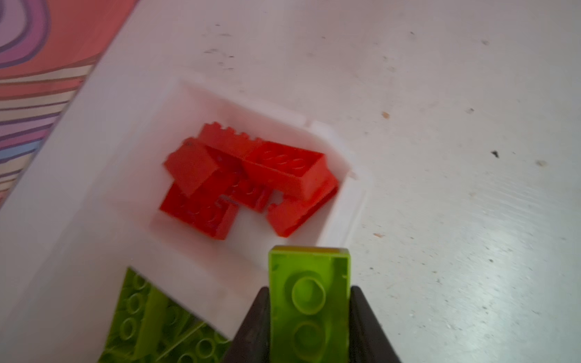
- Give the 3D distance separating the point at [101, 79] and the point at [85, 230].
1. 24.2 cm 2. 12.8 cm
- 1. 24.2 cm
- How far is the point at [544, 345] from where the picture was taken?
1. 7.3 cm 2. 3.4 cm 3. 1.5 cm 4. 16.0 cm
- 4. 16.0 cm
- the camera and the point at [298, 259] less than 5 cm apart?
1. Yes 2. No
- 2. No
